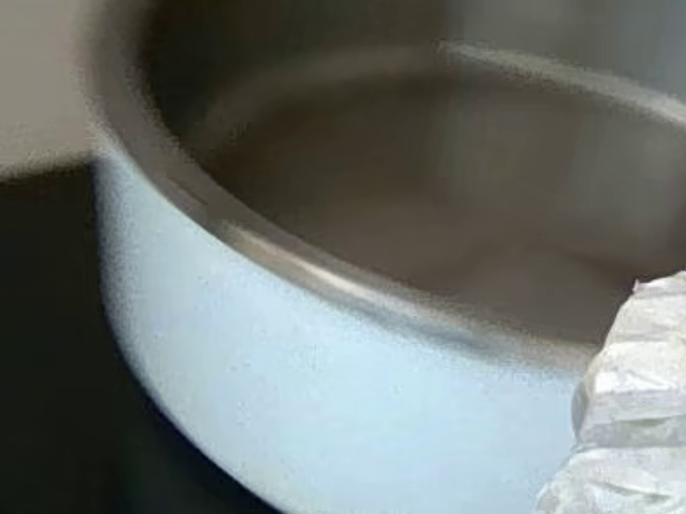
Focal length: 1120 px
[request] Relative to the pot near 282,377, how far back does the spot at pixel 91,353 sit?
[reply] ~0.104 m.
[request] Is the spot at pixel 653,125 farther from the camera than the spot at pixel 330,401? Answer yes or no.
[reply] Yes.
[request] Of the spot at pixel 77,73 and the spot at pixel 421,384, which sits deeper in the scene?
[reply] The spot at pixel 77,73.
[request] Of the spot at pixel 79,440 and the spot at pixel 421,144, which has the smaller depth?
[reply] The spot at pixel 79,440.
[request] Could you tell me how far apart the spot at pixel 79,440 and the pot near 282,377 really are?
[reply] ~0.101 m.
